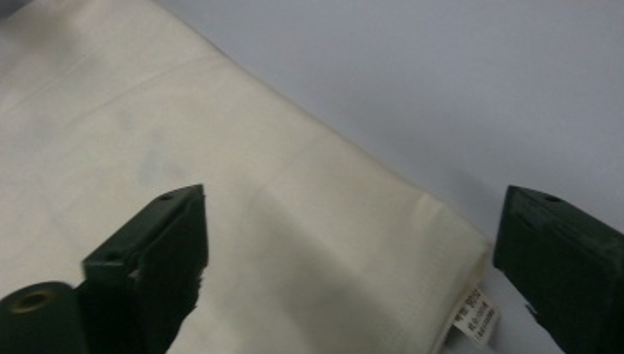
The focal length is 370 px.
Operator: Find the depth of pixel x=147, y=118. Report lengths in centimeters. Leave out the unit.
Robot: 17.5
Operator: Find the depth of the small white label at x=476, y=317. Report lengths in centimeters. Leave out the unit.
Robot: 11.5
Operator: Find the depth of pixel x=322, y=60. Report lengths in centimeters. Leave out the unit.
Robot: 17.8
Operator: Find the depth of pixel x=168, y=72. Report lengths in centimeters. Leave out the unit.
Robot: 18.9
